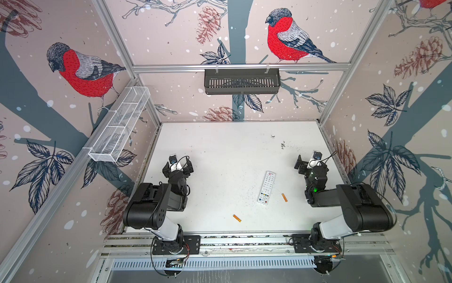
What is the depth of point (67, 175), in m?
0.574
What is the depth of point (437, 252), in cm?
56.3
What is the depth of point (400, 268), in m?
0.688
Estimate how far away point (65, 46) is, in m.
0.608
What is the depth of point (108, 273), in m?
0.697
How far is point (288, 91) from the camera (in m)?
1.116
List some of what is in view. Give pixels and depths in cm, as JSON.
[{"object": "white remote control", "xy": [264, 196], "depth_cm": 87.0}, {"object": "orange battery near front rail", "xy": [234, 215], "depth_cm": 82.8}, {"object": "aluminium front rail", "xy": [114, 245], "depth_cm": 77.2}, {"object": "white perforated cable duct", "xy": [301, 262], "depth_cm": 70.3}, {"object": "white wire mesh basket", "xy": [110, 144], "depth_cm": 72.8}]
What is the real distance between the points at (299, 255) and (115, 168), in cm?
93.7
